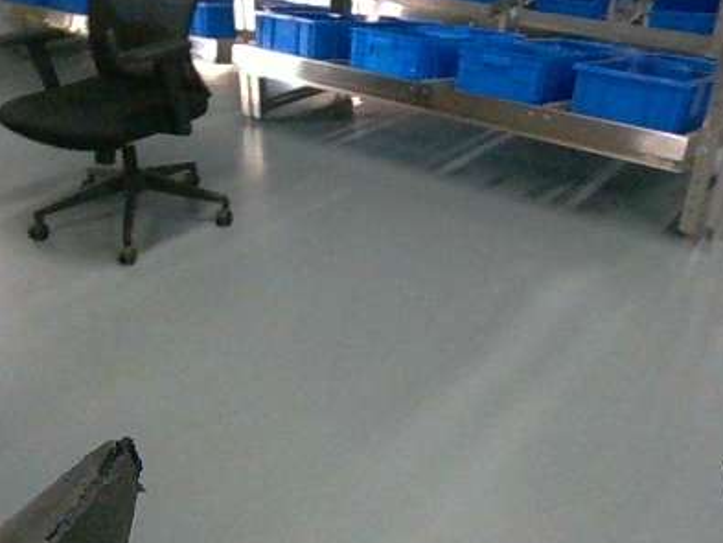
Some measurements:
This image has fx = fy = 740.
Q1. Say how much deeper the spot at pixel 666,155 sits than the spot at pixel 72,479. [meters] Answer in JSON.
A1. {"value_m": 2.13}

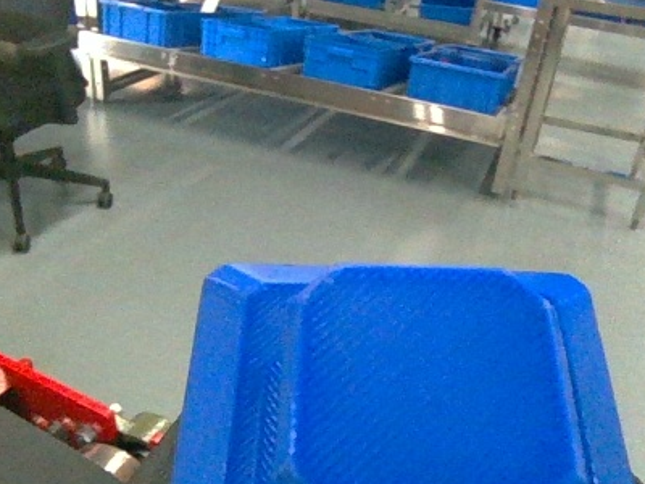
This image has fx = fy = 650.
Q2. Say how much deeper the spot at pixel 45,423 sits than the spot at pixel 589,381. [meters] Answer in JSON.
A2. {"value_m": 0.39}

